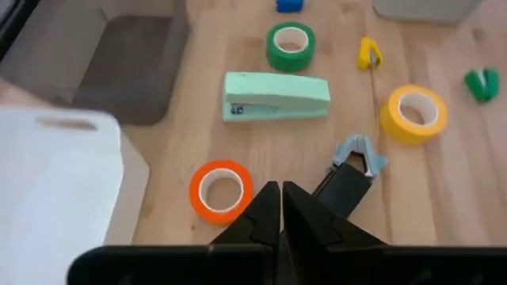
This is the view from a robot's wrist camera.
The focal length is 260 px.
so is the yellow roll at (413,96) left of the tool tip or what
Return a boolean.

False

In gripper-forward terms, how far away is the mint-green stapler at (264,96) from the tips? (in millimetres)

163 millimetres.

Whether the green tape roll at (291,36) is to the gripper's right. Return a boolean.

True

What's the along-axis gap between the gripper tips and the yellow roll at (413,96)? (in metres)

0.185 metres.

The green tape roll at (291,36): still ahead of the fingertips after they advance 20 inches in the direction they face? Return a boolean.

False

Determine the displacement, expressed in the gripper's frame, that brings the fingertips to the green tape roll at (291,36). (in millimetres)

34 millimetres right, 74 millimetres up, 253 millimetres forward.

